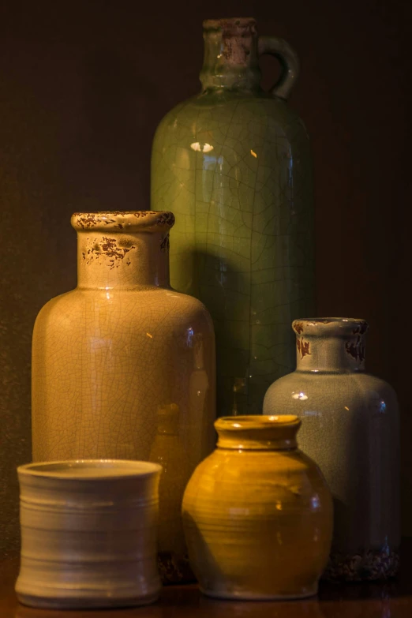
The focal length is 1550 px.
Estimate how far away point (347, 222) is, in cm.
123.5
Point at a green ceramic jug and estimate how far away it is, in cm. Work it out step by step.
Location: (240, 207)
Opposite edges: (227, 21), (252, 413)
Span in the image = √((252 − 227)² + (413 − 21)²) = 393 px
Physical span ≈ 26.4 cm
Depth = focal length × physical span ÷ span in the image = 1550 × 26.4 ÷ 393 = 104.1 cm
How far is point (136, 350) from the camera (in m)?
0.953
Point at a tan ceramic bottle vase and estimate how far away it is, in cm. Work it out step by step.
Location: (124, 353)
Opposite edges: (117, 211), (171, 574)
Span in the image = √((171 − 117)² + (574 − 211)²) = 367 px
Physical span ≈ 22.8 cm
Depth = focal length × physical span ÷ span in the image = 1550 × 22.8 ÷ 367 = 96.3 cm
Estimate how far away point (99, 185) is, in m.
1.187
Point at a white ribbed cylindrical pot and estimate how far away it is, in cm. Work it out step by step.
Location: (88, 533)
Opposite edges: (73, 606), (104, 461)
Span in the image = √((104 − 73)² + (606 − 461)²) = 148 px
Physical span ≈ 8.6 cm
Depth = focal length × physical span ÷ span in the image = 1550 × 8.6 ÷ 148 = 90.1 cm
